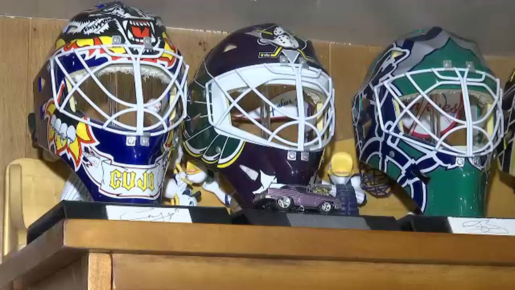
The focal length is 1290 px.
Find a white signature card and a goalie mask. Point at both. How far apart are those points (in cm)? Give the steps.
White signature card: at (148, 214), depth ≈ 102.0 cm
Goalie mask: at (431, 120), depth ≈ 130.2 cm
Gap in the image plane ≈ 27.4 cm
Depth gap = 130.2 - 102.0 = 28.2 cm
Distance = √(gap in the image plane² + depth gap²) = √(27.4² + 28.2²) = 39.3 cm
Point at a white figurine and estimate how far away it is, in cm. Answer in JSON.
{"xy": [346, 176], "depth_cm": 132.5}
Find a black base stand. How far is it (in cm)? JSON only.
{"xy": [136, 214], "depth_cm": 101.6}
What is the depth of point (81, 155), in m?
1.171
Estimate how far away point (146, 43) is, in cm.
119.1
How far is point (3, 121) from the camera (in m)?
1.313
